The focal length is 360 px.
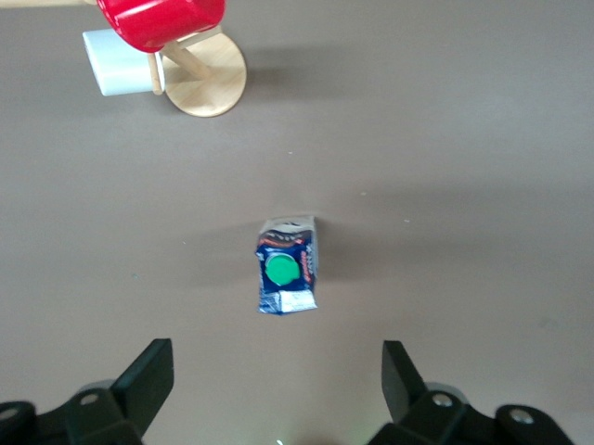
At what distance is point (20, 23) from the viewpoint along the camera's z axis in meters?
0.527

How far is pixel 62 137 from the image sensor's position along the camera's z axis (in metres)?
0.559

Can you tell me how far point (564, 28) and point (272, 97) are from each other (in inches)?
17.07

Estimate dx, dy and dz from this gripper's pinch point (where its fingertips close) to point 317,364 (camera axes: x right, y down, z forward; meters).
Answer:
(0.042, 0.182, 0.468)

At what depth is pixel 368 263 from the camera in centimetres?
59.2

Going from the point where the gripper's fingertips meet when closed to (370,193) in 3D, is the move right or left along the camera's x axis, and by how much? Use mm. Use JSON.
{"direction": "right", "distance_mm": 122}

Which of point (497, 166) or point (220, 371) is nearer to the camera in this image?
point (497, 166)

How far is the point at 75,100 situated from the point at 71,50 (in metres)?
0.071

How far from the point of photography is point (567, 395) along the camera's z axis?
0.635 metres

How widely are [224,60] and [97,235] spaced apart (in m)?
0.348

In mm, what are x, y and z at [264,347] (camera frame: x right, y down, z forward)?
(-63, 211, 628)

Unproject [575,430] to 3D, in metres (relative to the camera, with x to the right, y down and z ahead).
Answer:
(0.501, 0.371, 0.650)

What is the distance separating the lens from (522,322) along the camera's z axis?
60.8 cm

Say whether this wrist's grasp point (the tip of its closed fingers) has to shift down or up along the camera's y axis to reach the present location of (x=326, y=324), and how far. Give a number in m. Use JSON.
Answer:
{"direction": "down", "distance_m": 0.107}

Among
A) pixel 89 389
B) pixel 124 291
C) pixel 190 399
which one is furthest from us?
pixel 190 399

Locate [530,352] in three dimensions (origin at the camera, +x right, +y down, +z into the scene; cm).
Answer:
(40.1, 22.0, 62.0)

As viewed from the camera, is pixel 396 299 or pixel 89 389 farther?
pixel 396 299

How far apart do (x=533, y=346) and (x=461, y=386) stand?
140 mm

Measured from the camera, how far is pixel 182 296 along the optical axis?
0.611 m

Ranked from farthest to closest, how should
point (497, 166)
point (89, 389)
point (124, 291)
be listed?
1. point (124, 291)
2. point (497, 166)
3. point (89, 389)

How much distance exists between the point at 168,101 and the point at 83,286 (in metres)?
0.345

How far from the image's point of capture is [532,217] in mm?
572

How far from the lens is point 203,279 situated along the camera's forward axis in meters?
0.604

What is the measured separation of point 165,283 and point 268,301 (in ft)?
0.922

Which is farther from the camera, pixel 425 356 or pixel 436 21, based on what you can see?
pixel 425 356

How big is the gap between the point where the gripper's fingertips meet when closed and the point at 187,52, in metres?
0.405

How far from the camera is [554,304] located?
0.601 m
